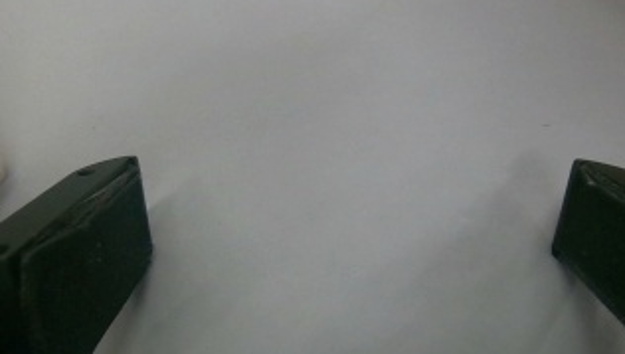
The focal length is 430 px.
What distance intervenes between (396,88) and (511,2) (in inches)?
1.96

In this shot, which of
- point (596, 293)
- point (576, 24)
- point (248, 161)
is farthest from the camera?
point (576, 24)

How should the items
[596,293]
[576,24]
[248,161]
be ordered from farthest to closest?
1. [576,24]
2. [248,161]
3. [596,293]

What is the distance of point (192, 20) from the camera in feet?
0.411

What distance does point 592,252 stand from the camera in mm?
76

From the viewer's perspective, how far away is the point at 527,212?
10.2 cm

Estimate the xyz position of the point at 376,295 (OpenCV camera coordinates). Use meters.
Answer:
(0.014, 0.026, 0.093)

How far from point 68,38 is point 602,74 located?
5.94 inches

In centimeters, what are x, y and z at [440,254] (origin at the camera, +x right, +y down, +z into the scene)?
(2.9, 1.8, 9.7)

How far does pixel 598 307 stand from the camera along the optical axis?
9.2 centimetres

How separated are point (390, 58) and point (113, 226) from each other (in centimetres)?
8.4

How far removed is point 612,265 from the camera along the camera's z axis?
2.81 inches

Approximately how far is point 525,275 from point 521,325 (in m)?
0.011

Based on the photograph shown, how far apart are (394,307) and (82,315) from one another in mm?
60

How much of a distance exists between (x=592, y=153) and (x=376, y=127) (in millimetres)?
56

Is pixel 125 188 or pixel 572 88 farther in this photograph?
pixel 572 88

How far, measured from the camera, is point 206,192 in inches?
4.06

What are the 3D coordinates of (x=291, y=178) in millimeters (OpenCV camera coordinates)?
(-5, 1, 105)

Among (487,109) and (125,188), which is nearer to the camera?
(125,188)

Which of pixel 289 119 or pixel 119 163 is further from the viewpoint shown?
pixel 289 119

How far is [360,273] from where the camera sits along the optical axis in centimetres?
9.5

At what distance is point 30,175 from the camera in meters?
0.105

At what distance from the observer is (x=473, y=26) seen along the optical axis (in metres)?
0.126
